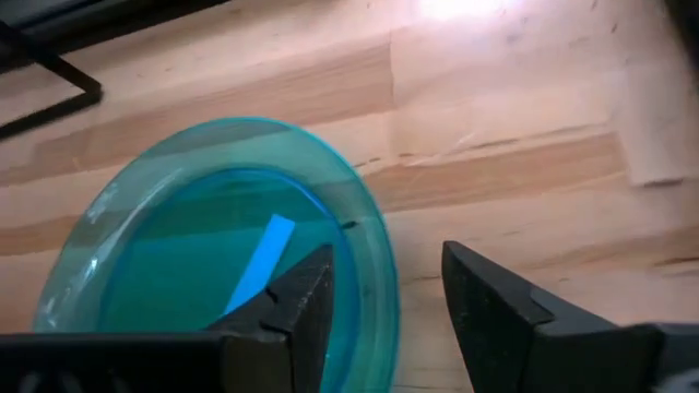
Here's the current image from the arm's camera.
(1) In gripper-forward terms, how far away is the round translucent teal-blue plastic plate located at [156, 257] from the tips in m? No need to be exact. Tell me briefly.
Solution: 0.05 meters along the approach axis.
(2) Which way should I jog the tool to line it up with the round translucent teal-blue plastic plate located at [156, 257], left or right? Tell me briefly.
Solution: Left, judging by the image.
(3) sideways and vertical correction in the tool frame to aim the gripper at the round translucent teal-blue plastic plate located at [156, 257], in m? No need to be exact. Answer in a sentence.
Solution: Shift 0.10 meters to the left and 0.03 meters down.
